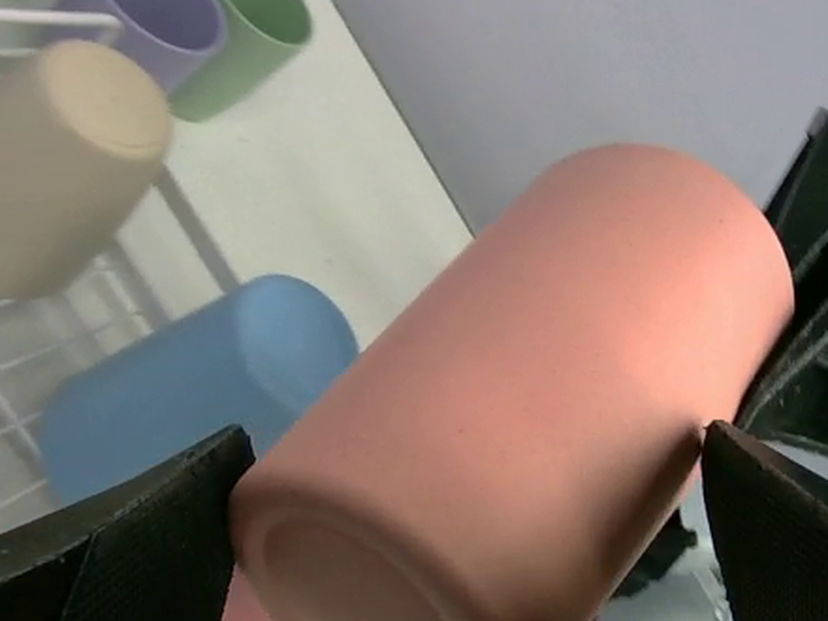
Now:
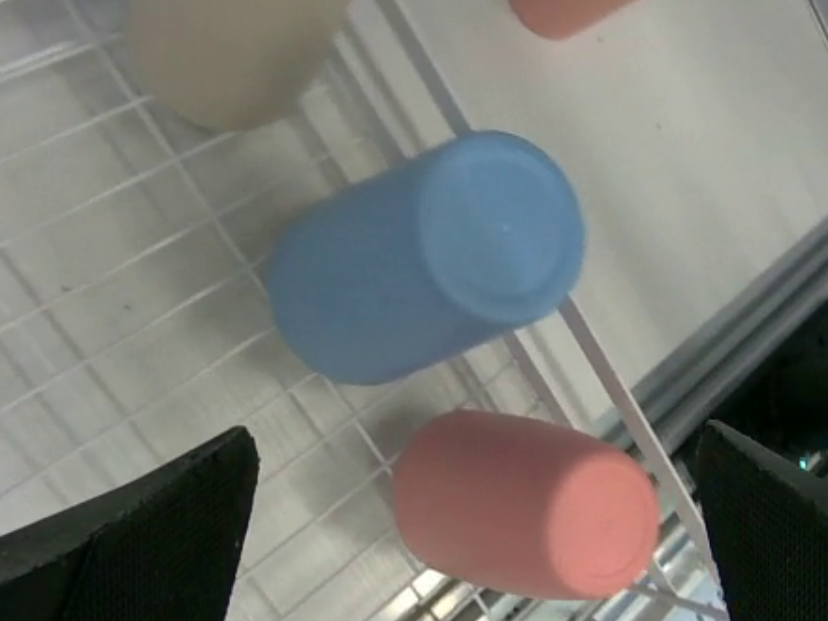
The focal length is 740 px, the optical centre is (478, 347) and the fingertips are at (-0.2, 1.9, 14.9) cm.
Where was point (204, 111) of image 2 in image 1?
out of view
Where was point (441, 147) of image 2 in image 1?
[221, 300]
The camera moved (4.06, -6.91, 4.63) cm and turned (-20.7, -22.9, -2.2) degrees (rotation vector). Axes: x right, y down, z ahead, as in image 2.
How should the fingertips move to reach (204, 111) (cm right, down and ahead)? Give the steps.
Same point in image 1: out of view, so can't triangulate
Depth by eye ≈ 29.2 cm
Right of the camera = (x − centre x) × depth / focal length = (204 − 478) × 29.2 / 740 = -10.8 cm
Down from the camera = (y − centre y) × depth / focal length = (111 − 347) × 29.2 / 740 = -9.3 cm
Offset = (right, down, depth) − fingertips = (-10.8, -9.3, 29.2) − (-0.2, 1.9, 14.9) = (-10.6, -11.2, 14.3) cm
Between the fingers? no
